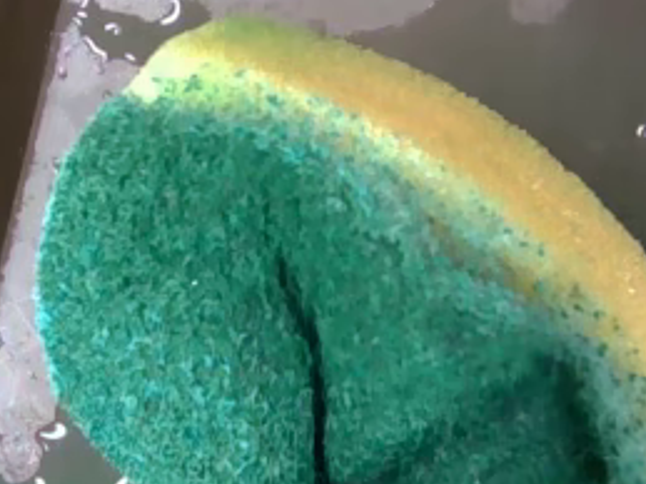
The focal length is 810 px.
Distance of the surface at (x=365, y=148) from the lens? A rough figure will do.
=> 0.07 metres or so.
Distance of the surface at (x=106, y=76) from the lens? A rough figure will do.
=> 0.18 metres or so.
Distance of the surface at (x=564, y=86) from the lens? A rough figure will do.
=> 0.18 metres or so.
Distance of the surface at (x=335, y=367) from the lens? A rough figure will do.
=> 0.07 metres or so.
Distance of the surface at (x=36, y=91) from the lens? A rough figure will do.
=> 0.18 metres or so.
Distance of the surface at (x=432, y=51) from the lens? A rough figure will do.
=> 0.18 metres or so.
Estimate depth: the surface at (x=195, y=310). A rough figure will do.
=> That's 0.08 metres.
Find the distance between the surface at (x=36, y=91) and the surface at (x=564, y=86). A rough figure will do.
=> It's about 0.12 metres.
